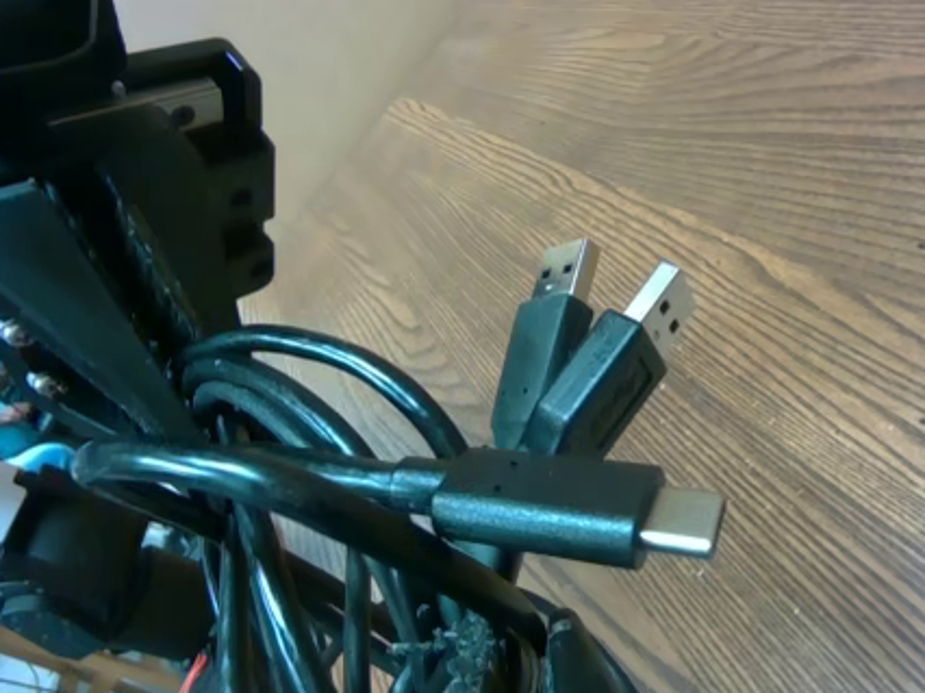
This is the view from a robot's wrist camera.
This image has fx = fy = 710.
From the wrist camera, does the black USB plug seen at x=611, y=376 show up left or right of the gripper? right
What's the forward offset of the black USB plug seen at x=611, y=376 from the fingertips along the tool axis? around 31 mm
Gripper-frame vertical error to the black USB plug seen at x=611, y=376? 25 mm up
